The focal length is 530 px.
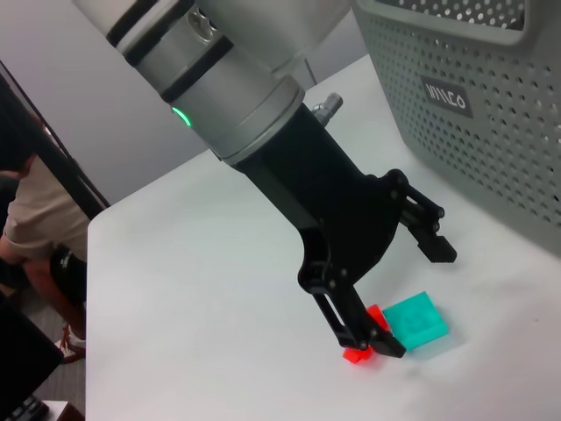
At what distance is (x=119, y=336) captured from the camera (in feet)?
1.604

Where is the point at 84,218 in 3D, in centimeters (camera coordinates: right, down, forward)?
(-52.8, 1.5, 140.1)

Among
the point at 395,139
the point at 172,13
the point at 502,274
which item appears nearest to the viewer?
the point at 172,13

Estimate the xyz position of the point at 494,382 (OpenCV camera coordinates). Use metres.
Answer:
(0.115, 0.093, 0.295)

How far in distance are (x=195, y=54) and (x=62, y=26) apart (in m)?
0.604

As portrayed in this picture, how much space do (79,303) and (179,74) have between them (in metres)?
1.529

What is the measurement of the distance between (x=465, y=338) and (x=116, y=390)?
0.276 metres

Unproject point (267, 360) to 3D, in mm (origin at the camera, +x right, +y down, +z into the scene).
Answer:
(-13, 106, 383)

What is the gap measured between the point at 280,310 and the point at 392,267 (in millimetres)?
93

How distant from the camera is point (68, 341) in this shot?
5.829 feet

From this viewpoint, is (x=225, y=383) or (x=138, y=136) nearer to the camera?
(x=225, y=383)

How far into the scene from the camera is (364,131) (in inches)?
22.86

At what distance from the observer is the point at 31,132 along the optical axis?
3.591ft

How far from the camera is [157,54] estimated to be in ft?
0.756

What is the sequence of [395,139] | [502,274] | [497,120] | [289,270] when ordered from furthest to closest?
[395,139] > [289,270] > [502,274] > [497,120]

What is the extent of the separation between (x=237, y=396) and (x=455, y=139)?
23.3 cm

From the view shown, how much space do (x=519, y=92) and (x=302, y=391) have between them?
0.221 meters

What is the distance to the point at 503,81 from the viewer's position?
0.282 metres

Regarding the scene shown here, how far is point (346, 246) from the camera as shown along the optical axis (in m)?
0.274

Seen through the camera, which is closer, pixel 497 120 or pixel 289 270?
pixel 497 120

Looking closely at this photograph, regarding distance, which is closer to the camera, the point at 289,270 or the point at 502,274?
the point at 502,274

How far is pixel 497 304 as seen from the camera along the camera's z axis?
1.094 ft

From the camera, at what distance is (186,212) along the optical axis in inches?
24.39
